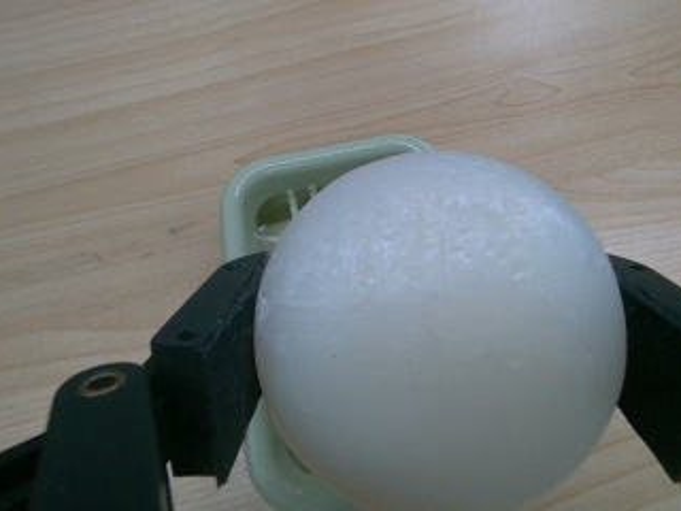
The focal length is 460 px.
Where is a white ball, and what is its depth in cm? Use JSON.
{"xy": [443, 331], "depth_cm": 6.9}
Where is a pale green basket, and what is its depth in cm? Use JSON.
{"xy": [279, 182], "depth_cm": 17.3}
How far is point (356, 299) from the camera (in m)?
0.071
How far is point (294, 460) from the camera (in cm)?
13.9
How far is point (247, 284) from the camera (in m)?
0.084
